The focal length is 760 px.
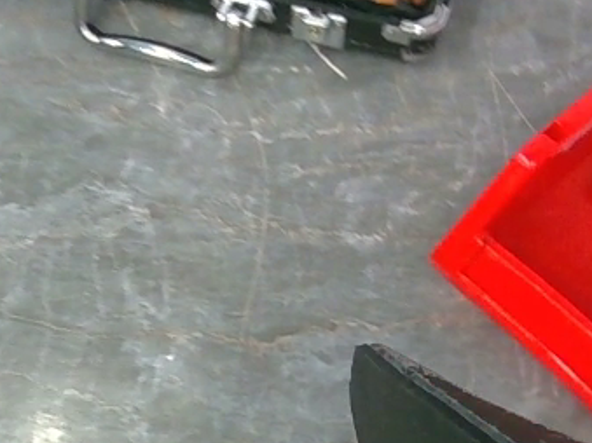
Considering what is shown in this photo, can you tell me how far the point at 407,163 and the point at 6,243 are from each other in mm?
220

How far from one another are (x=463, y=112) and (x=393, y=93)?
3.7 centimetres

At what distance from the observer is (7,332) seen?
381 millimetres

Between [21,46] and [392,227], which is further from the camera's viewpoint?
[21,46]

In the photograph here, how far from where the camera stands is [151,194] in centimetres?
40.8

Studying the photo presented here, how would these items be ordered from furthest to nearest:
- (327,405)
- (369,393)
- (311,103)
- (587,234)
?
(311,103) → (587,234) → (327,405) → (369,393)

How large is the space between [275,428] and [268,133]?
0.16m

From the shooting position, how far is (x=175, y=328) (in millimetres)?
380

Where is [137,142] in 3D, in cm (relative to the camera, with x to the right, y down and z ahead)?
(-9.0, -4.5, 42.0)

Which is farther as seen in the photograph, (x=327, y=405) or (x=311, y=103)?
(x=311, y=103)

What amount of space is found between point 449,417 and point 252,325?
0.908 feet

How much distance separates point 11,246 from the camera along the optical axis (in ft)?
1.31

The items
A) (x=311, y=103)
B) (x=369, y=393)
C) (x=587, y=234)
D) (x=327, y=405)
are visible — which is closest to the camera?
(x=369, y=393)

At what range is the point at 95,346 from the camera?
1.237 ft

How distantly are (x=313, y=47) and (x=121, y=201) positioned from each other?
138mm

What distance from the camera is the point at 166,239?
398mm

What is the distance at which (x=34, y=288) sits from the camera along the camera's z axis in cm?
38.9

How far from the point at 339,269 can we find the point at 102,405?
0.14 metres

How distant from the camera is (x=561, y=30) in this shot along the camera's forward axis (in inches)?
17.24

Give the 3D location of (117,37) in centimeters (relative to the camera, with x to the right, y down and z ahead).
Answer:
(-10.4, -10.7, 43.4)

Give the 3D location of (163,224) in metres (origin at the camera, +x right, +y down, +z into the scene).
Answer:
(-0.072, 0.001, 0.402)

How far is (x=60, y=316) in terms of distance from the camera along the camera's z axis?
0.38m

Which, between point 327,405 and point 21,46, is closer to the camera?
point 327,405
